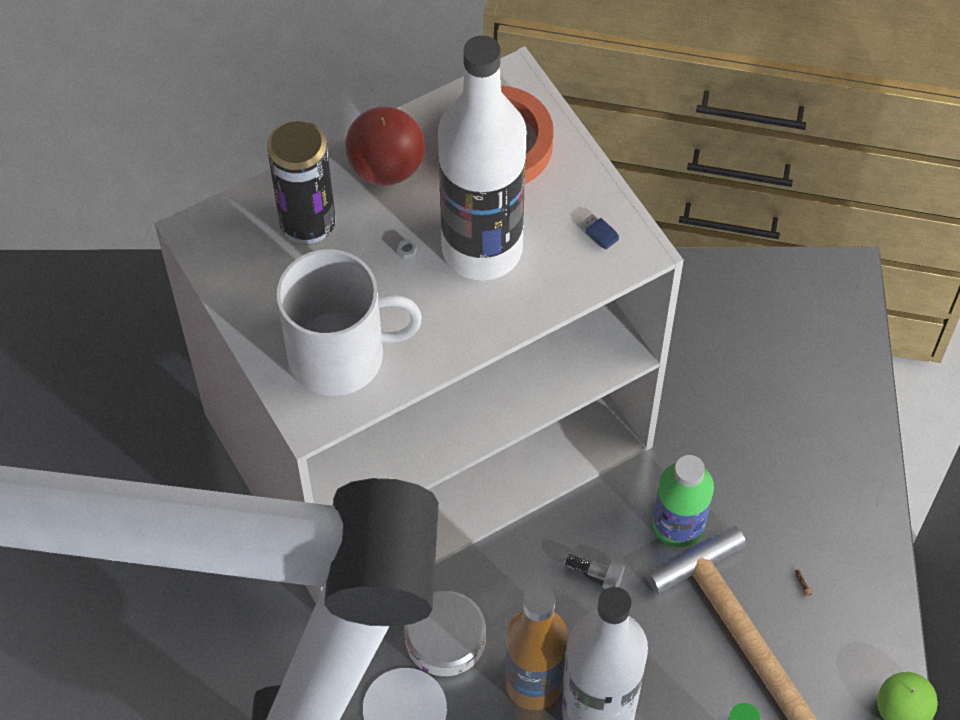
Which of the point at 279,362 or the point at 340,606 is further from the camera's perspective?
the point at 279,362

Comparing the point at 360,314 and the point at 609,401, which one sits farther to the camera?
the point at 609,401

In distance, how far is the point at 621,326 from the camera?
2.098 m

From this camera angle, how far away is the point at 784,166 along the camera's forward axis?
2944 millimetres

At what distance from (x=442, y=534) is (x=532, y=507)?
0.102 metres

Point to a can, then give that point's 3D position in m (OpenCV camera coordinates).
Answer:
(301, 181), at (-0.159, -0.159, 1.818)

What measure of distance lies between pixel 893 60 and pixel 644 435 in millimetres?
807

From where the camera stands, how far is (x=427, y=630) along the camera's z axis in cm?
212.0

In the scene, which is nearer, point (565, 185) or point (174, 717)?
point (565, 185)

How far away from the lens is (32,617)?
2165 millimetres

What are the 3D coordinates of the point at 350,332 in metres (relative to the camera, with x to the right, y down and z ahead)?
(-0.111, -0.024, 1.749)

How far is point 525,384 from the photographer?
2.066 m

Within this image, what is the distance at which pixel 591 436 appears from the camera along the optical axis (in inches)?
88.82

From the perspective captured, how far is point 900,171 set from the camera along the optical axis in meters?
2.899

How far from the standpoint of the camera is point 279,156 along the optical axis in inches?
70.98

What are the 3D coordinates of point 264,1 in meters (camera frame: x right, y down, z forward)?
(-0.393, -0.653, 3.718)

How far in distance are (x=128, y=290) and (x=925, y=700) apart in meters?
0.999

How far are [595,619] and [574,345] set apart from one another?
32.1 centimetres
